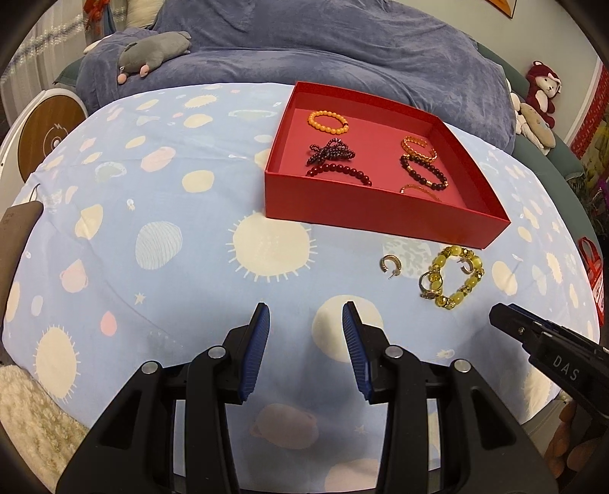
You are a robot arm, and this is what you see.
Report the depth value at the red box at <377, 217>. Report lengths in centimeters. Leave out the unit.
18.4

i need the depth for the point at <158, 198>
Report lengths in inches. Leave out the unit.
7.6

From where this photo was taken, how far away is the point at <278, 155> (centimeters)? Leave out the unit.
20.6

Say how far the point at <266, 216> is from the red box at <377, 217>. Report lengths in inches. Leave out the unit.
3.6

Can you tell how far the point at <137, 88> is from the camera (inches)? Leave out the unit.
24.8

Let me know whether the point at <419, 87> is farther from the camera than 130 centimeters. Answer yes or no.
No

